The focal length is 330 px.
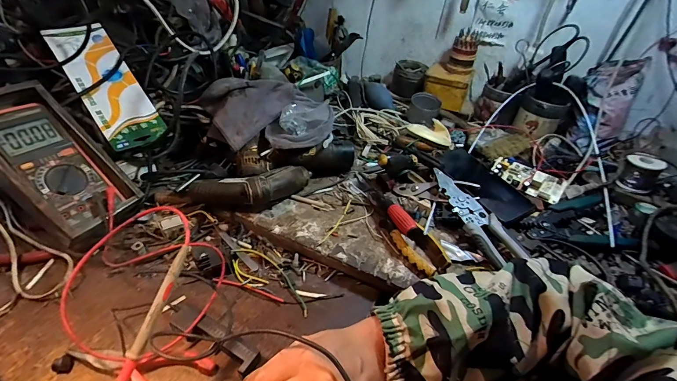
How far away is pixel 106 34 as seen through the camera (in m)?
0.587

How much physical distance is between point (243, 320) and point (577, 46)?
2.644ft

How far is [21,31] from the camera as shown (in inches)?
22.66

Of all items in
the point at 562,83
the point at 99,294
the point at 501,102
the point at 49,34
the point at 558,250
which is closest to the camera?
the point at 99,294

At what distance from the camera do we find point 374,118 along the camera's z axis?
73.5cm

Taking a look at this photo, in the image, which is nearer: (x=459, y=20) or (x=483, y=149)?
(x=483, y=149)

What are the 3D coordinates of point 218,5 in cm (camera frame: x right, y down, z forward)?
(-25.6, -39.3, 71.2)

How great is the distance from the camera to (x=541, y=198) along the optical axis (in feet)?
1.807

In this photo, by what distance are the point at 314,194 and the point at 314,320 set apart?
20.2 cm

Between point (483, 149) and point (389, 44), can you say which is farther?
point (389, 44)

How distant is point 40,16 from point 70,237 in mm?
559

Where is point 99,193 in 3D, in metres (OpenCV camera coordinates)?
(-0.322, 0.004, 0.450)

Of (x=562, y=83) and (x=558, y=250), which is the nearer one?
(x=558, y=250)

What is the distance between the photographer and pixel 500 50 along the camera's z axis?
0.798 m

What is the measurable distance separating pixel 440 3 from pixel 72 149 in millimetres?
756

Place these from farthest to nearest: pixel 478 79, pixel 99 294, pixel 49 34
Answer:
pixel 478 79
pixel 49 34
pixel 99 294

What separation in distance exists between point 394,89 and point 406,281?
1.837ft

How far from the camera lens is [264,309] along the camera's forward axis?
41.8 centimetres

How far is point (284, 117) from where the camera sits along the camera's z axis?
559mm

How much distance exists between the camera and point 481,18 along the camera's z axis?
773 mm

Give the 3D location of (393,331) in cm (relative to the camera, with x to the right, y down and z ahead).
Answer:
(4.6, 11.7, 27.9)

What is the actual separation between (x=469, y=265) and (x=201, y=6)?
2.532 feet

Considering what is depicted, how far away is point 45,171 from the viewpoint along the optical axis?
0.429m
